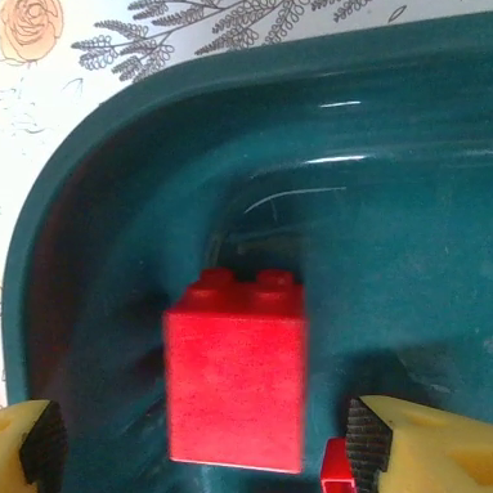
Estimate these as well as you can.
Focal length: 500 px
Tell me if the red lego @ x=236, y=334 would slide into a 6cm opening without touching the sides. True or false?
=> true
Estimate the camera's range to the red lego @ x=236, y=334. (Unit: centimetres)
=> 11.3
